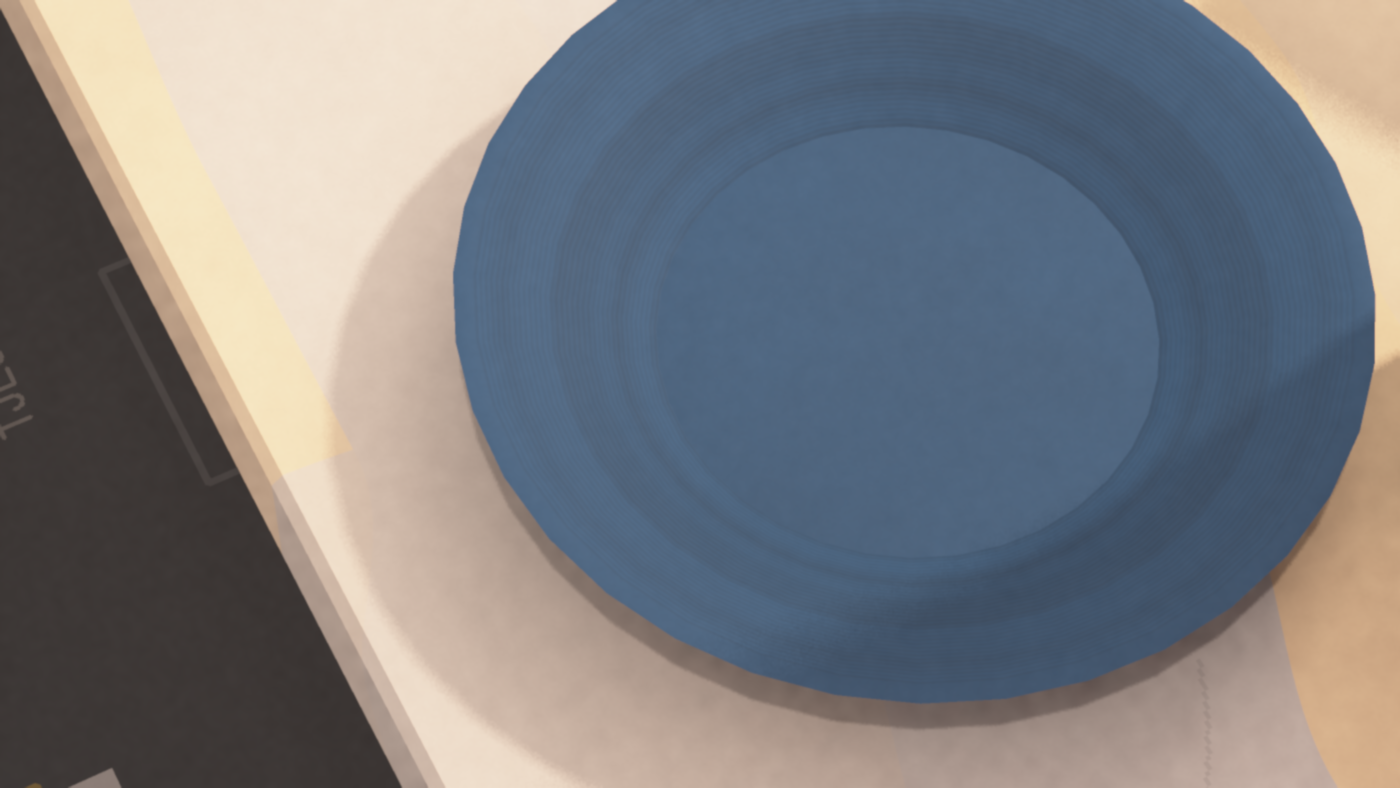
Camera-to-spot at (958, 679) range in centimetres? No need to be exact.
Answer:
Around 50 centimetres
Say the depth of the plate seen at (915, 330). In centimetres, please. No need to be exact.
Answer:
Around 55 centimetres
What distance separates the spot at (958, 679) from the plate seen at (915, 330) in centimetres? No need to be exact.
Answer:
Around 7 centimetres
Can you measure the spot at (1246, 389) to the spot at (824, 181) in centimetres? No need to be exact.
Answer:
Around 8 centimetres
does the spot at (800, 345) sit further than 100 centimetres away from the lens
(Y/N)
Answer:
N
